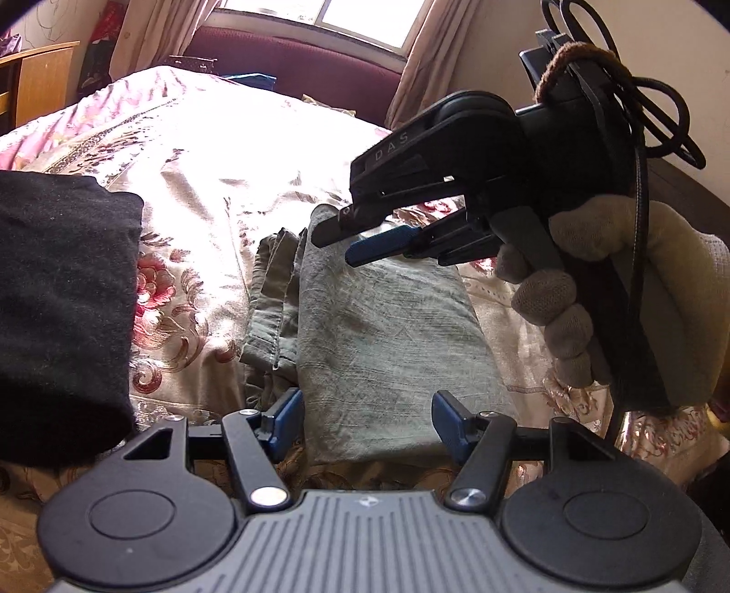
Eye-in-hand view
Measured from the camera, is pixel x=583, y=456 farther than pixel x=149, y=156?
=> no
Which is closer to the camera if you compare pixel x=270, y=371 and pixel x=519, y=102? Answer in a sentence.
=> Pixel x=270, y=371 and pixel x=519, y=102 differ in depth, and the closer of them is pixel x=270, y=371.
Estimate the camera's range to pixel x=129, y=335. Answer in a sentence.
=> From where the picture was taken, pixel x=129, y=335 is about 16.9 cm away.
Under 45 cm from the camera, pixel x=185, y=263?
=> yes
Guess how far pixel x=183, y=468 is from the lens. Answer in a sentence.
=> The distance between the camera and pixel x=183, y=468 comes out to 6.3 cm.
